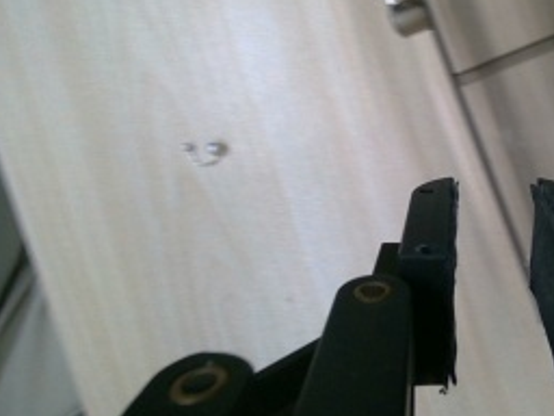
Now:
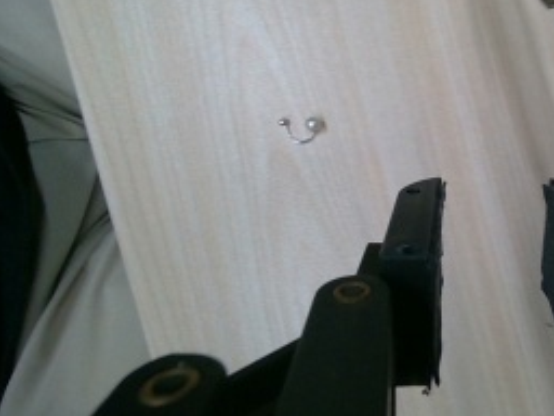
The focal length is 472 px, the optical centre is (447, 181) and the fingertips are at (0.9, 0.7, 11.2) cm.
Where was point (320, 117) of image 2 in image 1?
[221, 141]
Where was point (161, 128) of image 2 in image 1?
[71, 159]
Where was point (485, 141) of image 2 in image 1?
[376, 156]
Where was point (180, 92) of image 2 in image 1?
[88, 123]
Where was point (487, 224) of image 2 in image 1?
[383, 233]
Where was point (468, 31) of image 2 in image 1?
[355, 54]
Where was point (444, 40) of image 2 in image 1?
[333, 63]
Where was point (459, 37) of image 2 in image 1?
[347, 60]
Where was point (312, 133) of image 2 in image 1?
[214, 156]
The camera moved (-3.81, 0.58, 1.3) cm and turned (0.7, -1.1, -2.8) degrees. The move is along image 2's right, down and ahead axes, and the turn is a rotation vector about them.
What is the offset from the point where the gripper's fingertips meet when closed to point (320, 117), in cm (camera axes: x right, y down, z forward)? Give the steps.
In image 1: (221, 141)
Lens distortion: small
Corrected for the turn = (221, 141) rotated by (-0.7, 1.1, 2.8) degrees = (234, 136)
Parallax in x = 234 − 320 = -86 px
Pixels from centre = 234 − 447 = -213 px
Depth = (focal length × move right − pixels from centre × move ahead) / parallax = (472 × (-3.81) − (-213) × 1.3) / (-86) = (-1798.32 − (-276.9)) / (-86) = -1521.42 / (-86) = 17.7 cm
Right of the camera = (x − centre x) × depth / focal length = (320 − 447) × 17.7 / 472 = -4.8 cm
Down from the camera = (y − centre y) × depth / focal length = (117 − 181) × 17.7 / 472 = -2.4 cm
From the fingertips = (right, down, depth) − fingertips = (-4.8, -2.4, 17.7) − (0.9, 0.7, 11.2) = (-5.7, -3.1, 6.5) cm
Would closing now pinch that exact spot? no
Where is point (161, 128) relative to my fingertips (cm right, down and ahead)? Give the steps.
In image 1: (71, 159)
Lens distortion: small
Corrected for the turn = (71, 159) rotated by (-0.7, 1.1, 2.8) degrees = (87, 147)
Parallax in x = 87 − 161 = -74 px
Pixels from centre = 87 − 447 = -360 px
Depth = (focal length × move right − pixels from centre × move ahead) / parallax = (472 × (-3.81) − (-360) × 1.3) / (-74) = (-1798.32 − (-468)) / (-74) = -1330.32 / (-74) = 18.0 cm
Right of the camera = (x − centre x) × depth / focal length = (161 − 447) × 18.0 / 472 = -10.9 cm
Down from the camera = (y − centre y) × depth / focal length = (128 − 181) × 18.0 / 472 = -2.0 cm
From the fingertips = (right, down, depth) − fingertips = (-10.9, -2.0, 18.0) − (0.9, 0.7, 11.2) = (-11.8, -2.7, 6.8) cm
Would closing now pinch that exact spot? no
